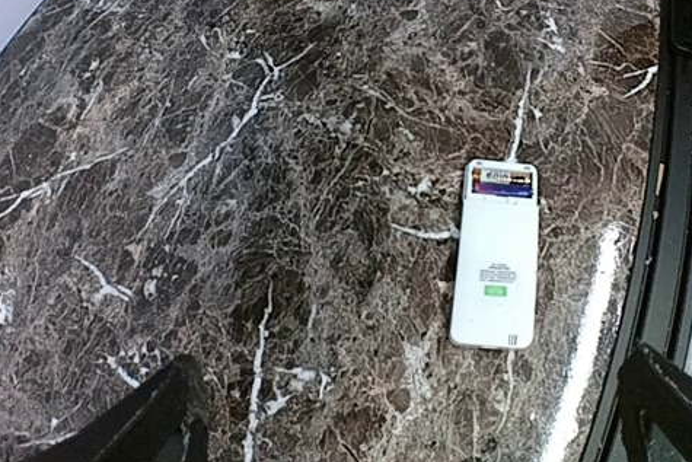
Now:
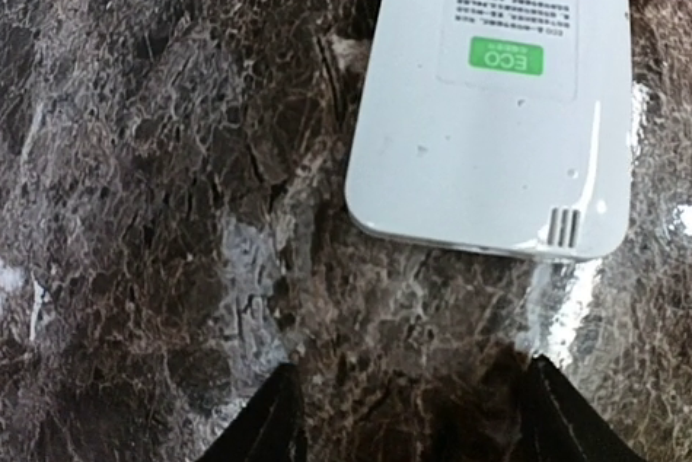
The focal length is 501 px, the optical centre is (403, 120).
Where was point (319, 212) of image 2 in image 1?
[438, 340]
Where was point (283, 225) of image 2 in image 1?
[426, 345]
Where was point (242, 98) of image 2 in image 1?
[407, 303]
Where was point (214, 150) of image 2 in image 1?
[399, 322]
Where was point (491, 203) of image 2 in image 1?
[493, 333]
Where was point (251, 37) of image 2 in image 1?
[407, 281]
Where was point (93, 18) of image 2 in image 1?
[334, 269]
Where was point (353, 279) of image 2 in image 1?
[450, 360]
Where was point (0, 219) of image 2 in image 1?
[299, 352]
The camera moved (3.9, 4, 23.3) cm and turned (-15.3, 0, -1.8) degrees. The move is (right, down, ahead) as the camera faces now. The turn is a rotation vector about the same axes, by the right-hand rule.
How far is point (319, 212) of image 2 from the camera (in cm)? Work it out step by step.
In image 1: (438, 340)
Lens distortion: too large to triangulate
Depth by eye ≈ 10.7 cm
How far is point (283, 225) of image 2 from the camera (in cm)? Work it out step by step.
In image 1: (426, 345)
Lens distortion: too large to triangulate
Depth by eye ≈ 10.6 cm
